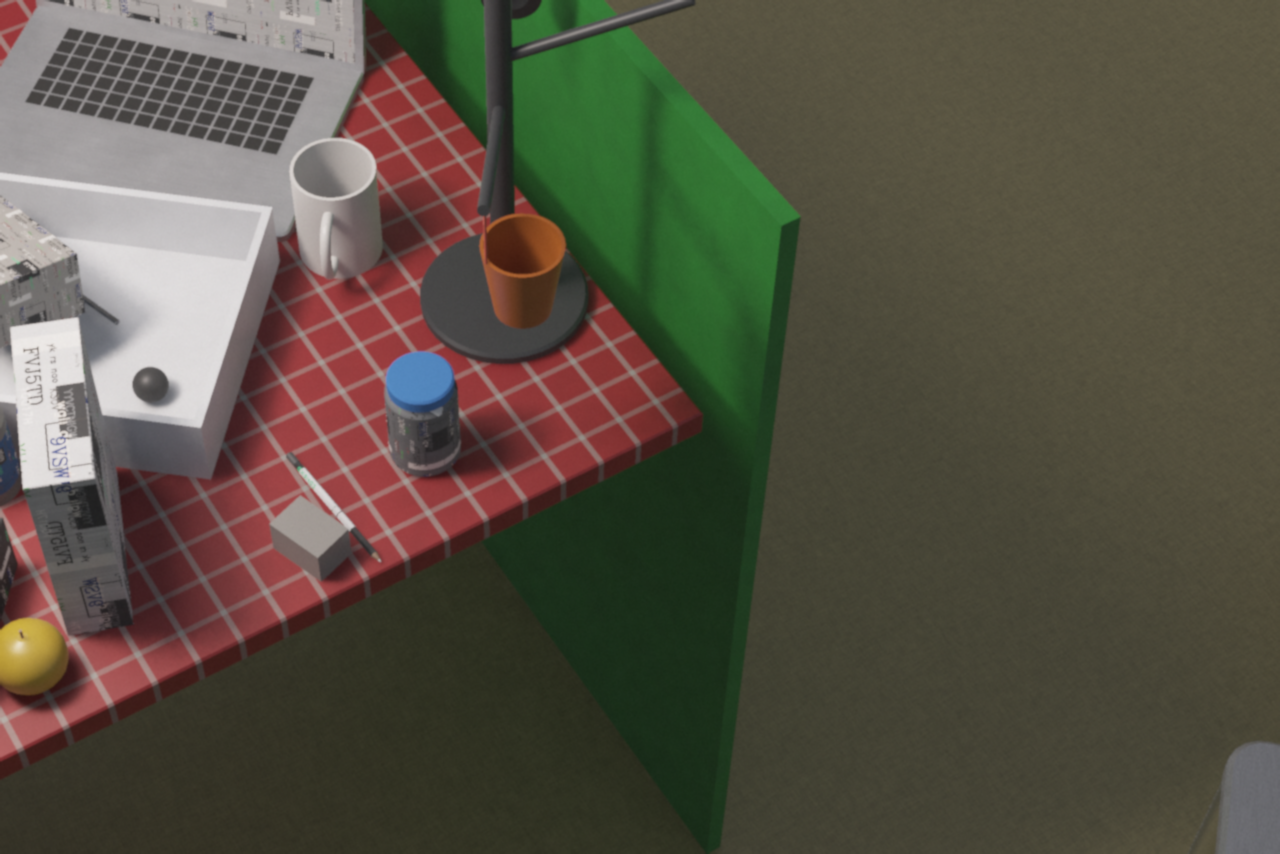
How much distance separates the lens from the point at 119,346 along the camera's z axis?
2125 millimetres

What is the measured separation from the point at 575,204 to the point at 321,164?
0.276 metres

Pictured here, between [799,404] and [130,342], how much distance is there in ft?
4.402

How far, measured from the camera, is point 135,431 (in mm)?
1999

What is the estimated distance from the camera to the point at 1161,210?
11.571 feet

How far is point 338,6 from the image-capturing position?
2291mm

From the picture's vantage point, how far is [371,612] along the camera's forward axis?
304.1 centimetres

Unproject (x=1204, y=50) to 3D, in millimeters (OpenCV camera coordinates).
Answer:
(914, -609, 3746)

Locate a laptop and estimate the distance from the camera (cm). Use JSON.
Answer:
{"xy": [180, 94], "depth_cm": 231.1}

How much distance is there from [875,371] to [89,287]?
1432mm

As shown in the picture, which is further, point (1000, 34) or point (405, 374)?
point (1000, 34)

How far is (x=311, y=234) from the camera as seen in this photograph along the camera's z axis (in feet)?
7.045

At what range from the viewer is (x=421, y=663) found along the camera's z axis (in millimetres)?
2996

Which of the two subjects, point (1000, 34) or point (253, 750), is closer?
point (253, 750)

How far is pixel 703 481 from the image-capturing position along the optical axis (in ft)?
7.650

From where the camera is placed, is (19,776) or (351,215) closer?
(351,215)

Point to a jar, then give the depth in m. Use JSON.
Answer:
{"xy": [422, 414], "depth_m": 1.977}

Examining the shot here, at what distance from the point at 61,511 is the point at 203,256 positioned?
1.491 feet

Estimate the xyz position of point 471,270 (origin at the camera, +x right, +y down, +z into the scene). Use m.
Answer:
(-0.159, -0.147, 2.180)
